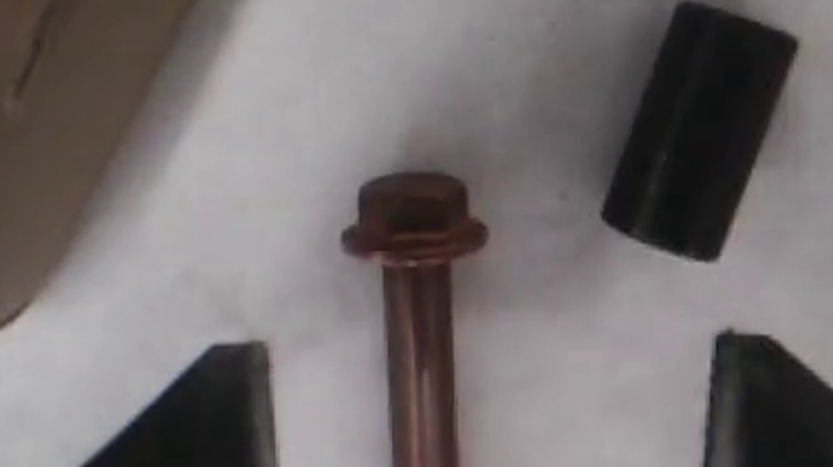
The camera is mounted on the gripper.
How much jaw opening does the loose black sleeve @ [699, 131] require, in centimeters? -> around 1.7 centimeters
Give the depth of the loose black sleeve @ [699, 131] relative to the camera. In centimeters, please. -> around 14.2 centimeters
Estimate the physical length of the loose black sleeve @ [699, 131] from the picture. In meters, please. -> around 0.032 meters
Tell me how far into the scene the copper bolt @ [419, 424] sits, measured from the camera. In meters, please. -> around 0.148 meters
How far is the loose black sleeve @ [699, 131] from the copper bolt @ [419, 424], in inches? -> around 2.2 inches
